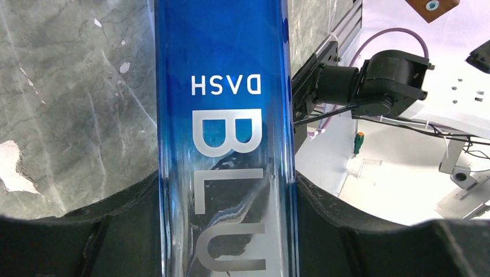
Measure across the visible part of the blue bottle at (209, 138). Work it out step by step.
True size ~ 5.7 cm
Endpoints: (158, 140), (291, 136)
Apparent size = sqrt((291 - 158)**2 + (140 - 136)**2) = 133 px
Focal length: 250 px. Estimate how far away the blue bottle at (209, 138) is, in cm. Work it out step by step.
Distance = focal length * true size / apparent size = 250 * 5.7 / 133 = 10.7 cm
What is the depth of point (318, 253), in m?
0.083
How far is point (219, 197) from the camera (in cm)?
10.3
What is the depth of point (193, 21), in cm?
10.5
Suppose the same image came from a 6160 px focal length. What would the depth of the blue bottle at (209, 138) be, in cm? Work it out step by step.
Distance = focal length * true size / apparent size = 6160 * 5.7 / 133 = 264.0 cm
